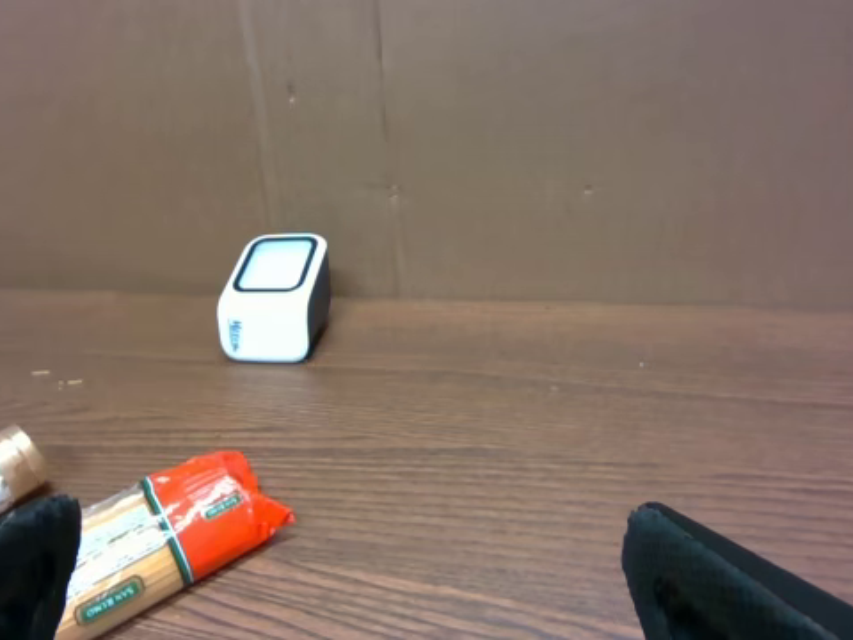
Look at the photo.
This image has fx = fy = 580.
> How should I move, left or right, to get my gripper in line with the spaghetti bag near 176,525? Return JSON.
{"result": "left"}
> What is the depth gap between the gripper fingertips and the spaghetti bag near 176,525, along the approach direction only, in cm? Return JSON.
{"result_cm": 16.7}
